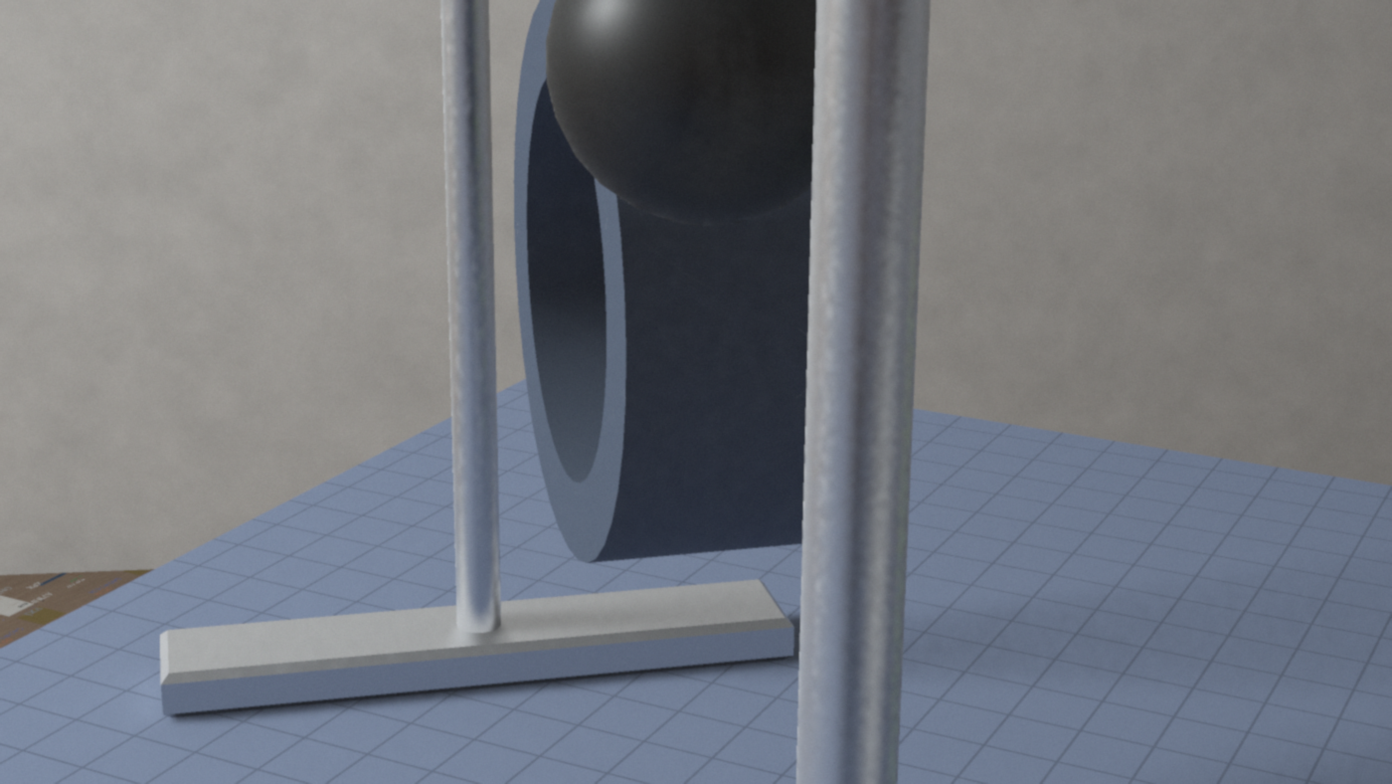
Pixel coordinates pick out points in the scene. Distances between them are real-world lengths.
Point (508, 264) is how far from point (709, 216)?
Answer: approx. 2.40 meters
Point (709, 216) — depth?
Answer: approx. 0.28 meters
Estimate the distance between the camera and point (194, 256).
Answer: approx. 2.61 meters
